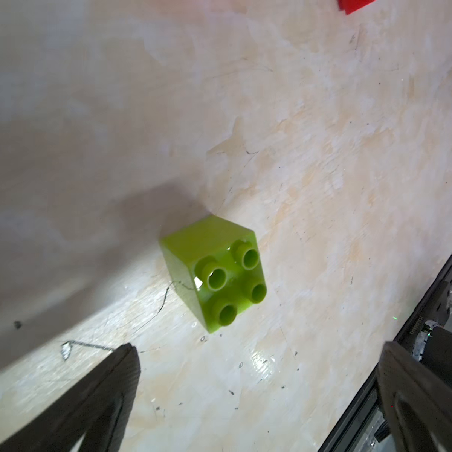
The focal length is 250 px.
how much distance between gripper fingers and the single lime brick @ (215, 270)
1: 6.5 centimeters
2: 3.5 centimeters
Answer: 2: 3.5 centimeters
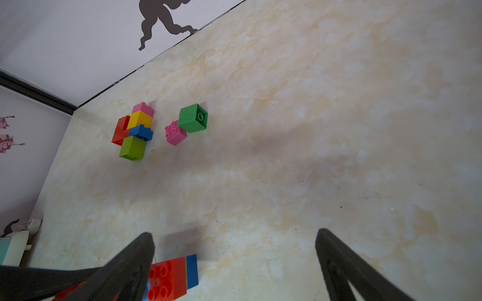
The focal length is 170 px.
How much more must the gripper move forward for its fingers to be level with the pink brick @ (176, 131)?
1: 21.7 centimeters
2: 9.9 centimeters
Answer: 1: 21.7 centimeters
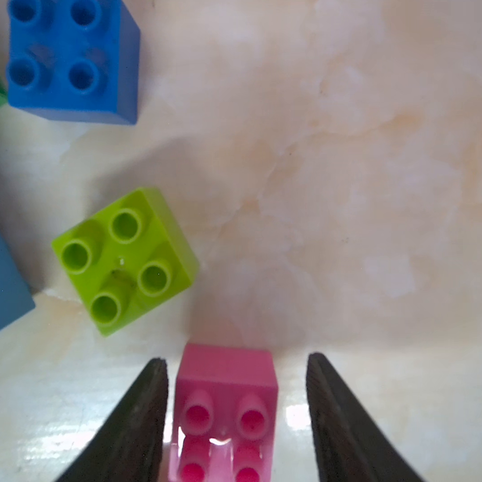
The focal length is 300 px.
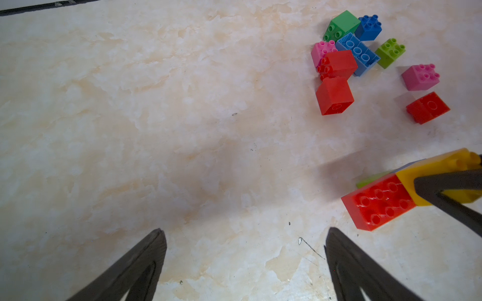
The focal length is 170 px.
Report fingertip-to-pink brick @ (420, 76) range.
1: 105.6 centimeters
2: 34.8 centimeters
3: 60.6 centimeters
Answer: 2: 34.8 centimeters
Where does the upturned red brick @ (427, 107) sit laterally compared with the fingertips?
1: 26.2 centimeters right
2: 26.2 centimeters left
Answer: 1: 26.2 centimeters right
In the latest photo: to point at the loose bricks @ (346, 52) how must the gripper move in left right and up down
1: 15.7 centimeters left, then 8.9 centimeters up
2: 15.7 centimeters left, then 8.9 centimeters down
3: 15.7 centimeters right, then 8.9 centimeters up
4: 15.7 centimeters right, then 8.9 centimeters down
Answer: 3: 15.7 centimeters right, then 8.9 centimeters up
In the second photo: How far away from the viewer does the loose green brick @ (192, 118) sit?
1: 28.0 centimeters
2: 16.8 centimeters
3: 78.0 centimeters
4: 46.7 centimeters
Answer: 1: 28.0 centimeters
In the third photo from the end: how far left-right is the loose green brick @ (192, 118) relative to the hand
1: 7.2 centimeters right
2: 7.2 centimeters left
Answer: 2: 7.2 centimeters left
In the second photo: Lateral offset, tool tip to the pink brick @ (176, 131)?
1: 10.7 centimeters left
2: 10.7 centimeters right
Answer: 1: 10.7 centimeters left
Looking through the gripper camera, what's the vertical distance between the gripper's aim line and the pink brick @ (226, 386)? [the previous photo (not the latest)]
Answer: 0.1 centimeters down.
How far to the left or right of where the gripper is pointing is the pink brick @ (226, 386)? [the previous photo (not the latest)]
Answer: 0.4 centimeters left.
